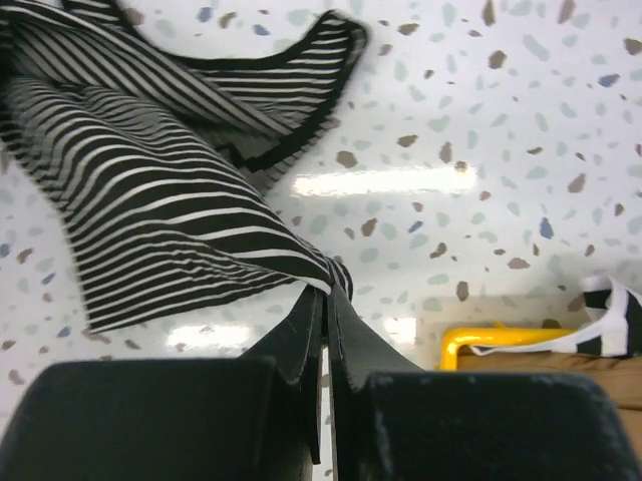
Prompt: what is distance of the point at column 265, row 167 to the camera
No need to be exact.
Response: I'd estimate 388 mm.

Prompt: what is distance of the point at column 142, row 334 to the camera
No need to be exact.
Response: I'd estimate 405 mm.

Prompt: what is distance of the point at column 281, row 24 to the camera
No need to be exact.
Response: I'd estimate 382 mm.

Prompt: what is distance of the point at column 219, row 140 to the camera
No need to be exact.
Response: I'd estimate 381 mm.

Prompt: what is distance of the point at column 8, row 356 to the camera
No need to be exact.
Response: I'd estimate 409 mm.

